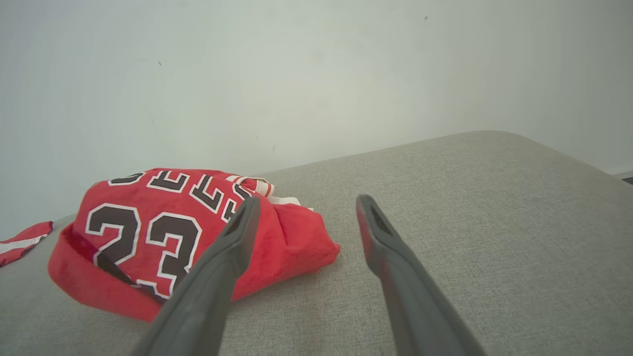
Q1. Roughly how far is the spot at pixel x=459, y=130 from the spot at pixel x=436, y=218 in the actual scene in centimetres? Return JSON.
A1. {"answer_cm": 43.9}

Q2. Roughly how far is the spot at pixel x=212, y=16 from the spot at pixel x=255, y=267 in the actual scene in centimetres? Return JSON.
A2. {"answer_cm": 54.0}

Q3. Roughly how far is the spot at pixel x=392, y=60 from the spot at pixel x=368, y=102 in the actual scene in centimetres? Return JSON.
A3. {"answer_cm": 9.7}

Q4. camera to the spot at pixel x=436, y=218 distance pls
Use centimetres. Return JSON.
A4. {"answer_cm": 24.8}

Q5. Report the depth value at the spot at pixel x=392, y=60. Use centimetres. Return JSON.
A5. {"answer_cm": 51.2}

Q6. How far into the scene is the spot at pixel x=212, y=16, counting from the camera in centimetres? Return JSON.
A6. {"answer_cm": 47.7}

